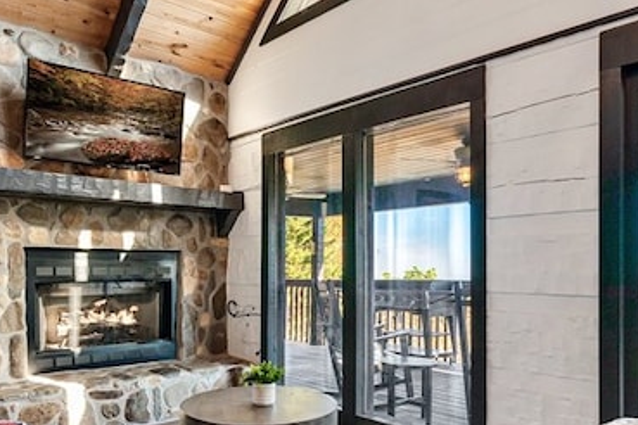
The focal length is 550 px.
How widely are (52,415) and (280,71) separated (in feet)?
9.92

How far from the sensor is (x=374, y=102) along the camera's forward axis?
3.74m

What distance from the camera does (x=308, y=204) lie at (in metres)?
4.31

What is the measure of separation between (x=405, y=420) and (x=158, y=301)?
2.32m

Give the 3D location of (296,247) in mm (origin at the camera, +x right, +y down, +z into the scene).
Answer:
(-180, 289, 4370)

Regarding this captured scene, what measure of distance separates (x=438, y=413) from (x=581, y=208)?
4.91ft

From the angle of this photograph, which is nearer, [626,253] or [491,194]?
[626,253]

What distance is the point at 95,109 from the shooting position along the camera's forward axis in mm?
4143

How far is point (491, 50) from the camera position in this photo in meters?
3.14

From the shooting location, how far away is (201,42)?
4.81m

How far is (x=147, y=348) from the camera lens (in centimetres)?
441

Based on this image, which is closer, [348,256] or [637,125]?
[637,125]

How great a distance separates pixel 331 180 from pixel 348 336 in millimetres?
1149

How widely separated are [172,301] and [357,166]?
1987mm

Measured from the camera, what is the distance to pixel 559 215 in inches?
109

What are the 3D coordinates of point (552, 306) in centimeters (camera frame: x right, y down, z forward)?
(115, 47, 275)

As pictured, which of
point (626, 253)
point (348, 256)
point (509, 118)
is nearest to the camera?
point (626, 253)

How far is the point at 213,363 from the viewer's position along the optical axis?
442cm

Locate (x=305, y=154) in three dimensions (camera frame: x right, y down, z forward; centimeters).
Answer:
(-11, -44, 439)

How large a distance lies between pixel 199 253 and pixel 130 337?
36.6 inches

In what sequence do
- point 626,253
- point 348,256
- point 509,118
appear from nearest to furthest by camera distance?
point 626,253 → point 509,118 → point 348,256

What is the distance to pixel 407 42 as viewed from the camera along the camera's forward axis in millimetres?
3583
